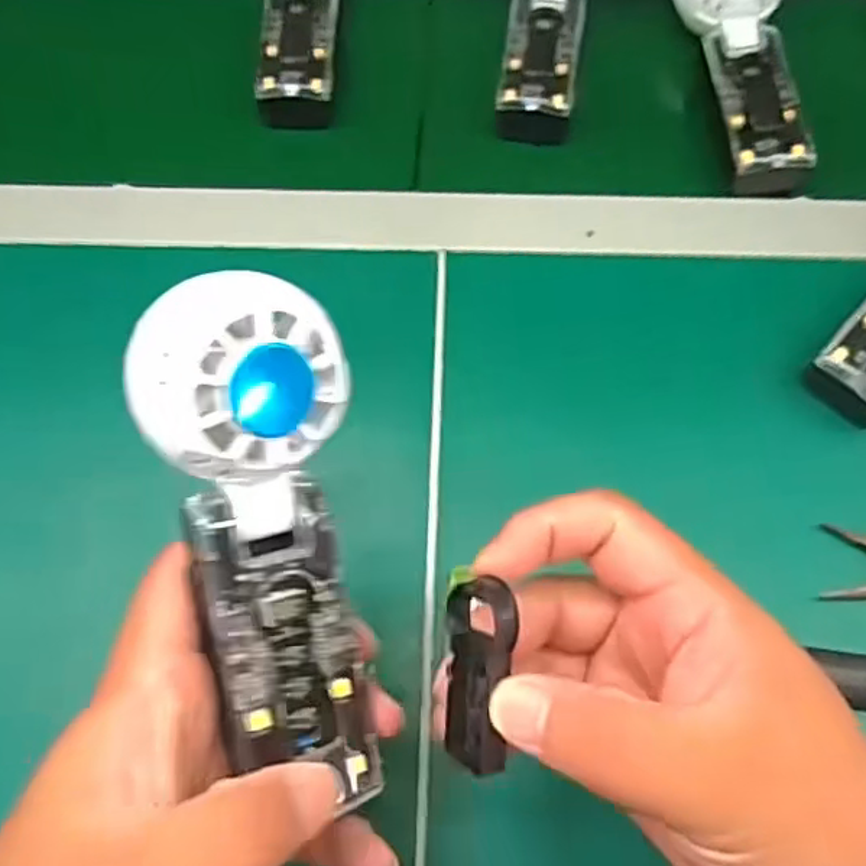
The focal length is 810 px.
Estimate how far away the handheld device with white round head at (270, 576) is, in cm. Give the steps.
Edges: (225, 271), (270, 768)
Physical size ≈ 15.5 cm
Size in the image = √((270 - 225)² + (768 - 271)²) = 499 px
Depth = focal length × physical size / size in the image = 810 × 15.5 / 499 = 25.2 cm
